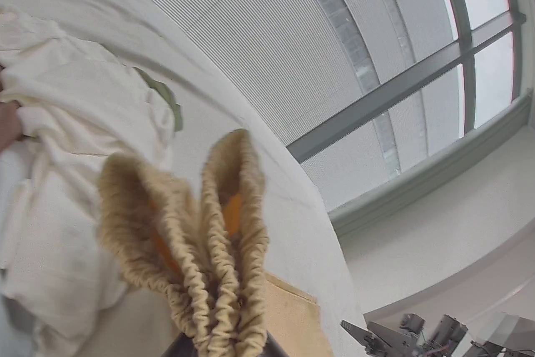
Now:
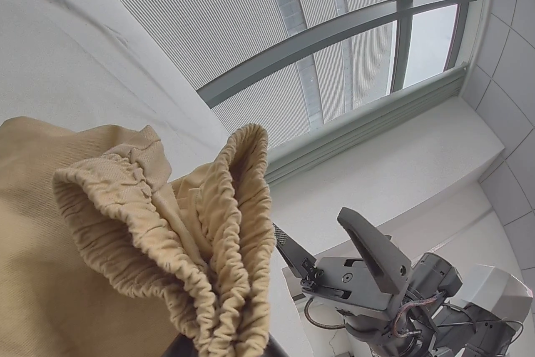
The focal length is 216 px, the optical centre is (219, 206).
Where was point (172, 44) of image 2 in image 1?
[266, 109]
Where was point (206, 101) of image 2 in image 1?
[296, 158]
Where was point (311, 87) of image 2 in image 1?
[389, 138]
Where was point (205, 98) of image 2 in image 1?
[295, 154]
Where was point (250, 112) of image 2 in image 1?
[334, 165]
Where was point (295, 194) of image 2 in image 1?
[376, 241]
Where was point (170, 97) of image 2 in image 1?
[281, 168]
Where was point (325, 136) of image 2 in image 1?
[405, 183]
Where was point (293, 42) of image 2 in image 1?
[371, 99]
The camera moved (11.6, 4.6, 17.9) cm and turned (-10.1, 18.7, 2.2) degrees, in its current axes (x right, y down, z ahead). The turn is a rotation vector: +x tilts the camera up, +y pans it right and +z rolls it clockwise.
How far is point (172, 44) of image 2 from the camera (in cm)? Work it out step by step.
Match in image 1: (266, 109)
Lens distortion: too large to triangulate
Estimated depth ≈ 95.5 cm
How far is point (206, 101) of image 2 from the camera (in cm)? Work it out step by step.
Match in image 1: (296, 158)
Lens distortion: too large to triangulate
Estimated depth ≈ 122.6 cm
